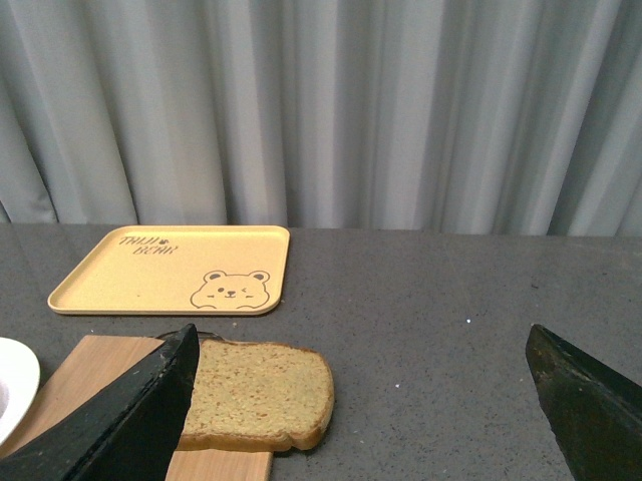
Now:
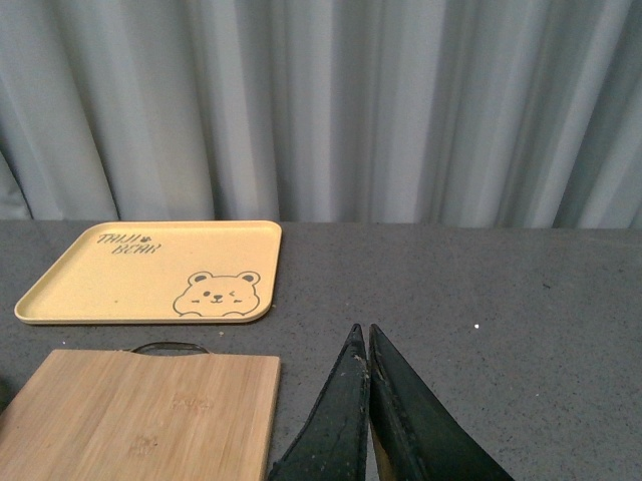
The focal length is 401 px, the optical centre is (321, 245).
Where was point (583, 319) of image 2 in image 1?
[567, 315]
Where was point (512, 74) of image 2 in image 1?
[502, 92]
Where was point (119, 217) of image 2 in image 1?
[139, 222]
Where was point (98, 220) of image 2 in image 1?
[120, 224]
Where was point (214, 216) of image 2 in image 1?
[226, 221]
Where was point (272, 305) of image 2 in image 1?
[281, 300]
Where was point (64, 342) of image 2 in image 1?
[92, 330]
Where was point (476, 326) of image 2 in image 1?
[468, 320]
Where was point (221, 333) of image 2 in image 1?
[234, 324]
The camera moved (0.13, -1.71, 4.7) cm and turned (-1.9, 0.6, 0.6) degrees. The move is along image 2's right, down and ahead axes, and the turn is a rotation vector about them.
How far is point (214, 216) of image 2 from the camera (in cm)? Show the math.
In image 1: (226, 221)
Lens distortion: small
Corrected for the turn = (226, 221) rotated by (1.9, -0.6, -0.6) degrees = (221, 209)
Disparity in x = 221 − 214 = 7 px, too small to triangulate
Depth ≈ 69.5 cm
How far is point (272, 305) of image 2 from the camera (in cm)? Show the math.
In image 1: (281, 300)
Lens distortion: small
Corrected for the turn = (281, 300) rotated by (1.9, -0.6, -0.6) degrees = (277, 287)
Disparity in y = 287 − 305 = -18 px
Pixels from centre = 287 − 245 = 42 px
Depth = (focal length × move down − pixels from centre × move ahead) ÷ disparity = (401 × (-1.71) − 42 × 4.7) ÷ (-18) = (-685.71 − 197.4) ÷ (-18) = -883.11 ÷ (-18) = 49.1 cm
